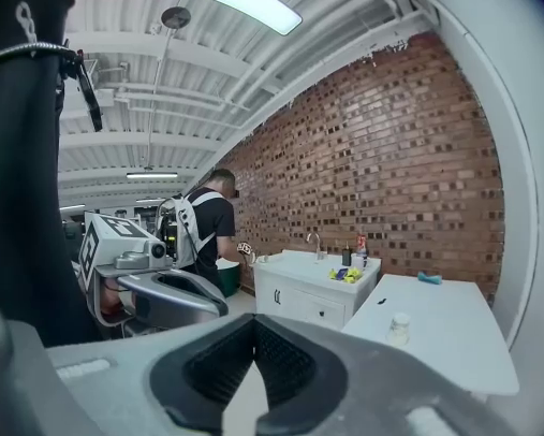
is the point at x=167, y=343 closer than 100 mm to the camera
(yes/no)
Yes
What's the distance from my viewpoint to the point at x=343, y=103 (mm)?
Approx. 1197 mm
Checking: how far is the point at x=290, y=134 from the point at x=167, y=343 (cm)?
Approx. 188.1 cm
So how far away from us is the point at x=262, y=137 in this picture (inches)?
Approx. 78.7 in
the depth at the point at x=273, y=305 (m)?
Approx. 1.274 m
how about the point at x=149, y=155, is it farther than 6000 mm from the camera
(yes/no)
No
